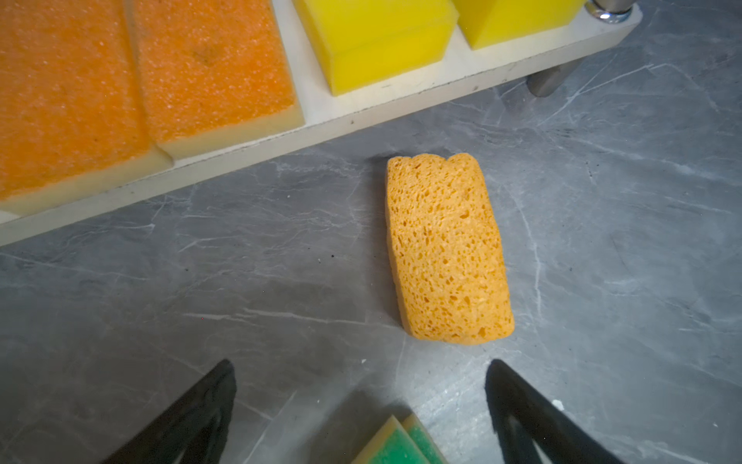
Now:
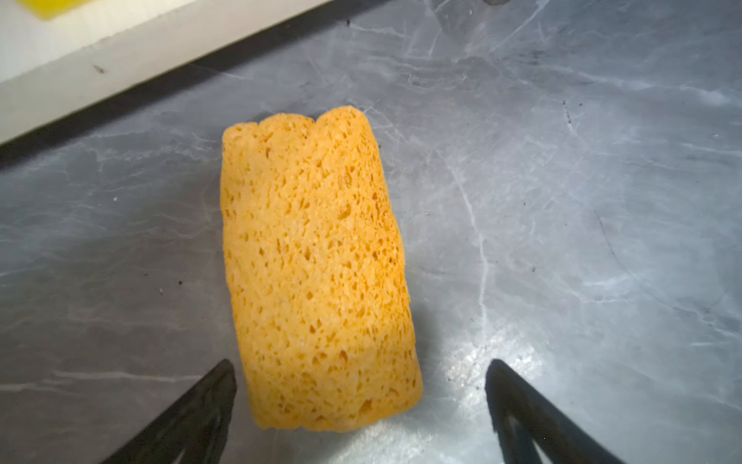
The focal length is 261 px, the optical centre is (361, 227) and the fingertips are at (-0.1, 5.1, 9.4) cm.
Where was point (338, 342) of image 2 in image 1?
[463, 291]
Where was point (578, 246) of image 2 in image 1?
[600, 256]
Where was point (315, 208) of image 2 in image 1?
[447, 210]
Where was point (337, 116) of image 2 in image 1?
[459, 158]
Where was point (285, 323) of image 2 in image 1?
[430, 277]
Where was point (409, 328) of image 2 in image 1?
[505, 287]
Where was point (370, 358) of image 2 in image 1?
[483, 303]
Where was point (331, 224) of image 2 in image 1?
[457, 220]
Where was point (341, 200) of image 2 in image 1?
[463, 207]
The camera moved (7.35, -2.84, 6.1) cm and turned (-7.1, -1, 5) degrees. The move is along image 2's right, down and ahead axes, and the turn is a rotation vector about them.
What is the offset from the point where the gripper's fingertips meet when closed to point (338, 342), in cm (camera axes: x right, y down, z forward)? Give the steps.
In image 1: (463, 291)
Lens distortion: small
Corrected for the turn = (463, 291) rotated by (7.1, 1, -5) degrees = (470, 249)
Shift in x = 470 - 338 = 132 px
Pixels from centre = 470 - 361 = 109 px
Depth = (focal length * move right - pixels from centre * move ahead) / shift = (261 * 7.35 - 109 * 6.1) / 132 = (1918.35 - 664.9) / 132 = 1253.45 / 132 = 9.5 cm
Right of the camera ≈ -0.9 cm
Down from the camera ≈ 3.9 cm
From the fingertips = (right, down, depth) - fingertips = (-0.9, 3.9, 9.5) - (-0.1, 5.1, 9.4) = (-0.8, -1.2, 0.1) cm
Between the fingers? maybe
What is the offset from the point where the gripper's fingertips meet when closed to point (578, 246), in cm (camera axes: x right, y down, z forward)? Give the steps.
In image 1: (600, 256)
Lens distortion: small
Corrected for the turn = (600, 256) rotated by (7.1, 1, -5) degrees = (608, 202)
Shift in y = 202 - 246 = -44 px
Pixels from centre = 202 - 227 = -25 px
Depth = (focal length * move down - pixels from centre * move ahead) / shift = (261 * (-2.84) - (-25) * 6.1) / (-44) = (-741.24 - (-152.5)) / (-44) = -588.74 / (-44) = 13.4 cm
Right of the camera = (x - centre x) * depth / focal length = (578 - 361) * 13.4 / 261 = 11.1 cm
Down from the camera = (y - centre y) * depth / focal length = (246 - 227) * 13.4 / 261 = 1.0 cm
From the fingertips = (right, down, depth) - fingertips = (11.1, 1.0, 13.4) - (-0.1, 5.1, 9.4) = (11.2, -4.1, 4.0) cm
Between the fingers? no
